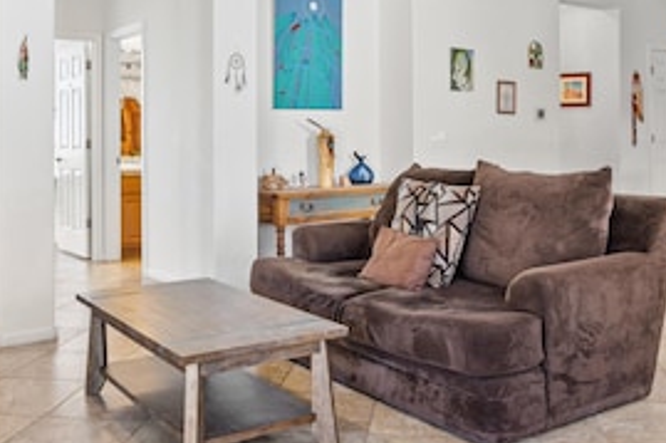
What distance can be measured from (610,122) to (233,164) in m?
4.28

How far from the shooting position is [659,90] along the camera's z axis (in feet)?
26.4

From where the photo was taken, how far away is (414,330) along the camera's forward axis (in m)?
3.00

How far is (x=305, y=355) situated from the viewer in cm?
281

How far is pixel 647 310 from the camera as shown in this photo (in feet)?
10.7

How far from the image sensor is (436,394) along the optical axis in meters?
3.04

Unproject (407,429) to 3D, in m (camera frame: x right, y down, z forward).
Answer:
(0.28, 0.76, 3.09)

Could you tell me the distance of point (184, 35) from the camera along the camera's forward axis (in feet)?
16.8

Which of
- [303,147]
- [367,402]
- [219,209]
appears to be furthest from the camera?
[303,147]

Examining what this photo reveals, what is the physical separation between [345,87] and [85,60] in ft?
7.83

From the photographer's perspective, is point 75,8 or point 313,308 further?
point 75,8

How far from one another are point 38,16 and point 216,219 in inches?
62.2

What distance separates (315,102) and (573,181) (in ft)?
9.13

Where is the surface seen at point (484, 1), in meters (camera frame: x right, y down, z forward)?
(1.23, -1.80, 6.32)

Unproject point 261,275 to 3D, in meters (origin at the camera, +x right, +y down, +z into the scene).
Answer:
(-0.35, 0.25, 3.91)

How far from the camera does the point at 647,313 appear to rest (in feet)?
10.7

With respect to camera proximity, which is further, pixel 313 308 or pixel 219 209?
pixel 219 209

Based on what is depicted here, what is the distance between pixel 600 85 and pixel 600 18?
69cm

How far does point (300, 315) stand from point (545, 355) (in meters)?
0.88

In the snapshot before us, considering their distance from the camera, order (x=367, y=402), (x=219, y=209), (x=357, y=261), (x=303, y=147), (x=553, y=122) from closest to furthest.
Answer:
(x=367, y=402)
(x=357, y=261)
(x=219, y=209)
(x=303, y=147)
(x=553, y=122)

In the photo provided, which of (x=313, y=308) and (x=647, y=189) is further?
(x=647, y=189)

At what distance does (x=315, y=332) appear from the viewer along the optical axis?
9.10 feet

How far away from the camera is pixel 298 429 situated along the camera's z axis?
10.0 ft
